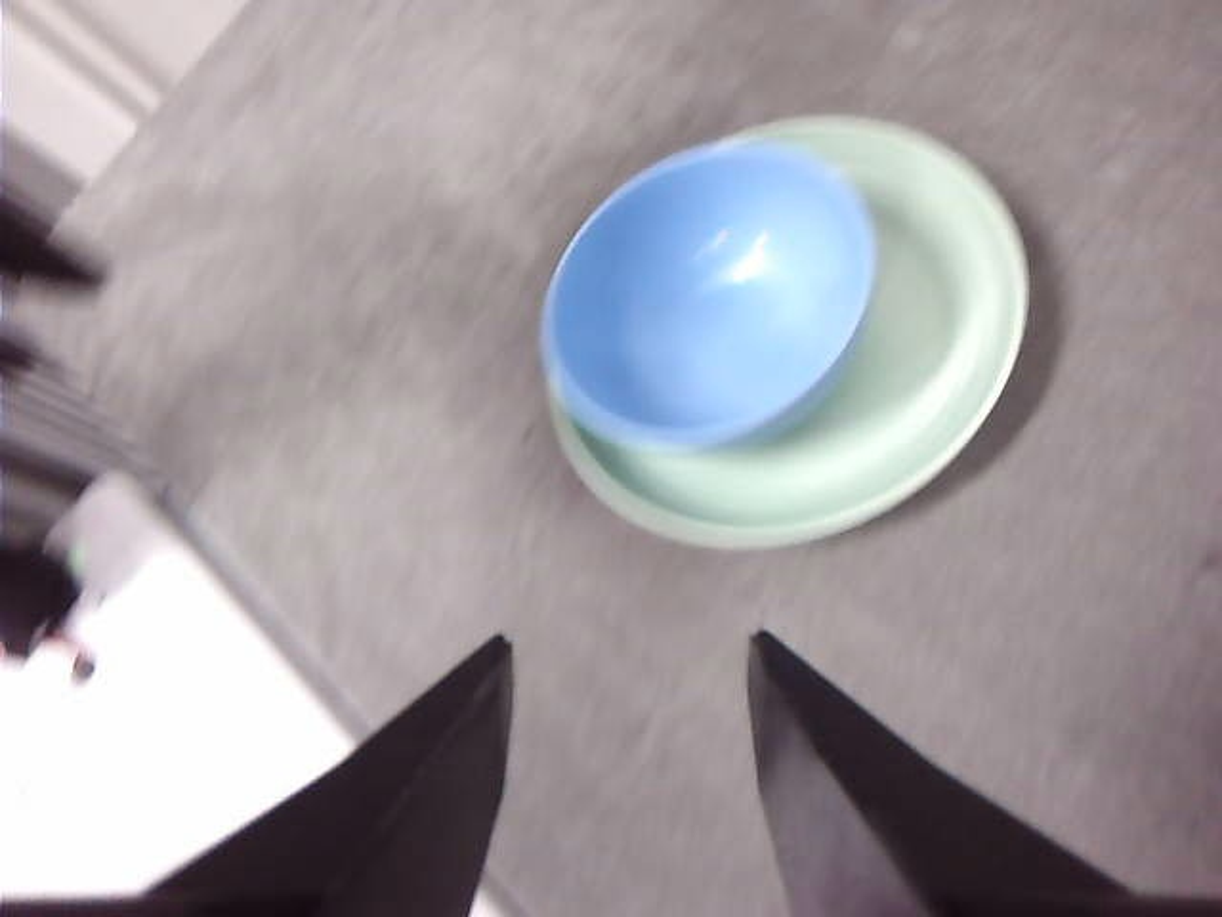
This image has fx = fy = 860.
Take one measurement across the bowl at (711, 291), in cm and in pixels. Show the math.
True size: about 13.2 cm
Edges: (547, 295), (867, 295)
Size in pixels = 867 - 547 = 320 px
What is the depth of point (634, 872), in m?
0.32
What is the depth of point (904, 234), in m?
0.38
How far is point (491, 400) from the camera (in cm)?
43.5
